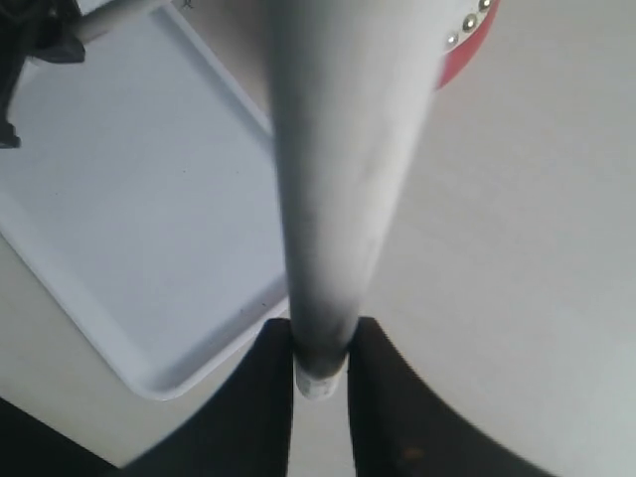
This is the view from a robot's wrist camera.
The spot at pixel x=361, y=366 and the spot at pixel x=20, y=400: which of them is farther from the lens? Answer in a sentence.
My answer is the spot at pixel x=20, y=400.
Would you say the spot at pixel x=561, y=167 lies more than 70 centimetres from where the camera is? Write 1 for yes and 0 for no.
0
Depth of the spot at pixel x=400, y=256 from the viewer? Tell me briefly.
About 34.3 centimetres from the camera.
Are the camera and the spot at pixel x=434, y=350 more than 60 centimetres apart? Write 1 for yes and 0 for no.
0
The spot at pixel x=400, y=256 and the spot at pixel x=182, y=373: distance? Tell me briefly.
Close to 17.4 centimetres.
